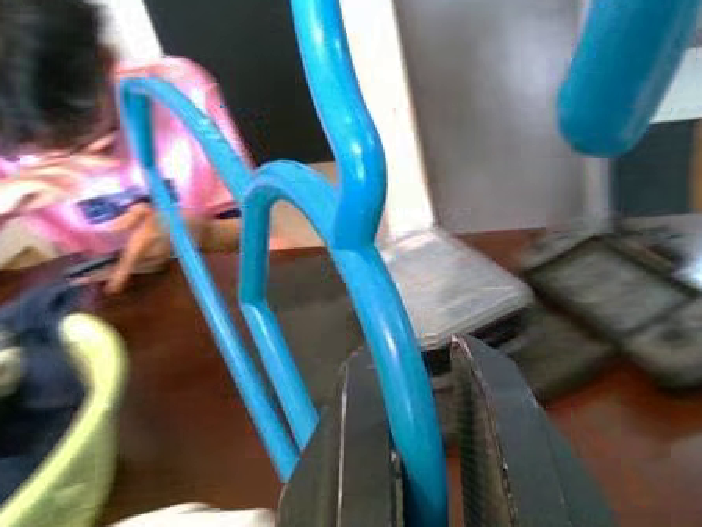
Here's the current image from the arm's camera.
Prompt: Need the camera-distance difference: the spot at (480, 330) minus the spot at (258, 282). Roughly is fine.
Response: About 0.26 m

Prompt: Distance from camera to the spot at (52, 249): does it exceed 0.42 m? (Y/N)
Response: Y

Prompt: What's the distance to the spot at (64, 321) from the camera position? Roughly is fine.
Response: About 0.49 m

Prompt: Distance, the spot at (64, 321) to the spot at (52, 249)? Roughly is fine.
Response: About 0.46 m

